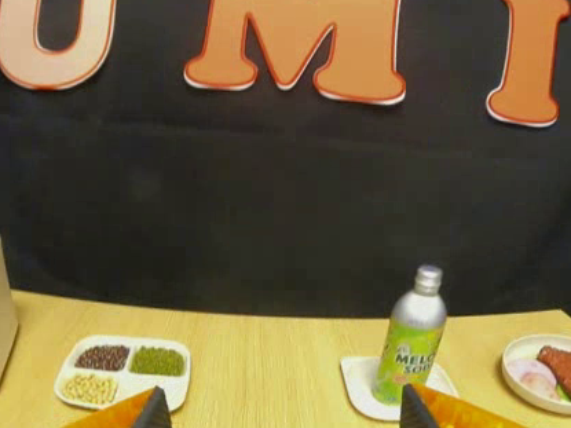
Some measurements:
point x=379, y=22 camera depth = 25 inches
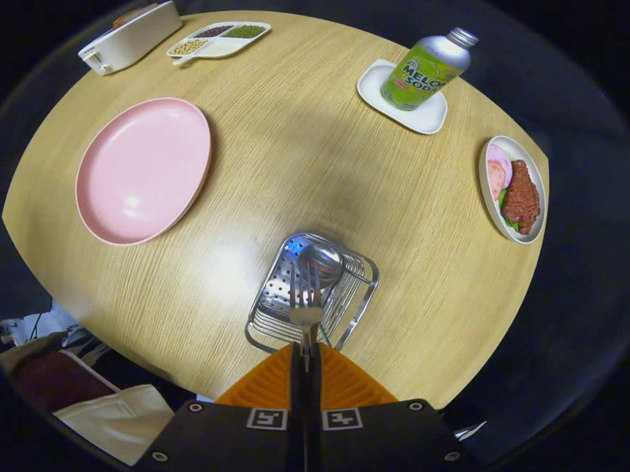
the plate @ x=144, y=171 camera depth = 9 inches
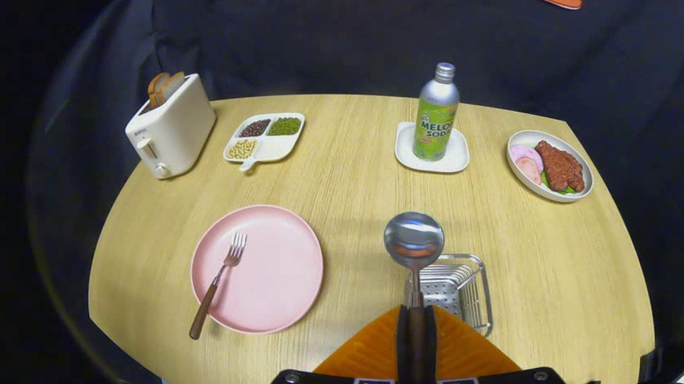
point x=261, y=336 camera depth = 11 inches
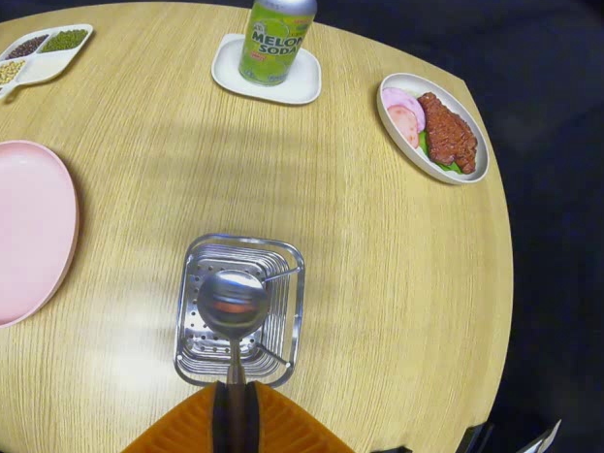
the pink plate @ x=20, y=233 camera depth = 8 inches
